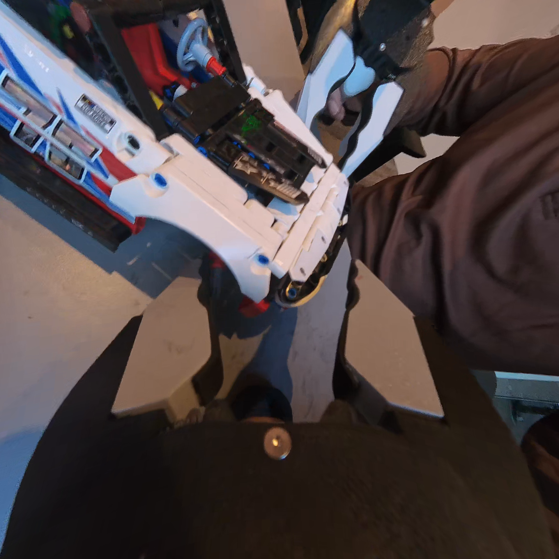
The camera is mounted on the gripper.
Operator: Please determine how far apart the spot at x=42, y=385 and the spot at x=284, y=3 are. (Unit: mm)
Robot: Roughly 488mm.
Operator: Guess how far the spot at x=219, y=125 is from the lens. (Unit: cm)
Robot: Roughly 11.0cm.
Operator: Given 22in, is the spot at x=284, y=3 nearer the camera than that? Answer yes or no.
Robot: Yes.
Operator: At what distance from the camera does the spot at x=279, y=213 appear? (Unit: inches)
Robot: Roughly 4.5in.
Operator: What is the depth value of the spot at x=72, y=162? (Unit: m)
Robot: Roughly 0.095m.
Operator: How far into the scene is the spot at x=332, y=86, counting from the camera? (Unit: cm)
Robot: Roughly 19.8cm.
